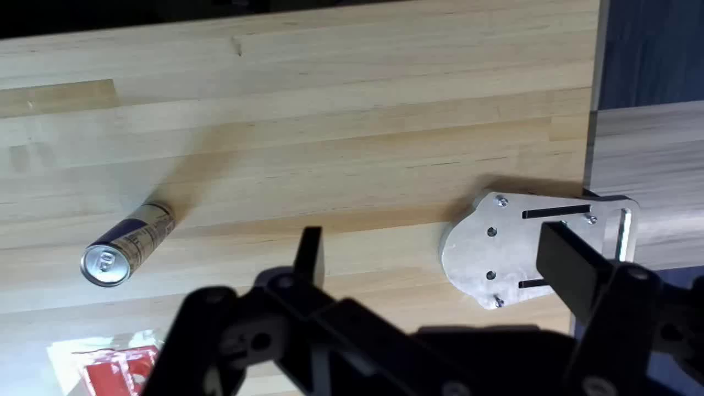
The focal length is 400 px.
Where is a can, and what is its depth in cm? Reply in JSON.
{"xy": [128, 242], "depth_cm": 43.8}
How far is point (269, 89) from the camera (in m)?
0.506
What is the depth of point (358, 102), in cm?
51.7
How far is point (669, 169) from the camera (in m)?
1.364
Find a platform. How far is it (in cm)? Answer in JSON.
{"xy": [528, 247], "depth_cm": 57.5}
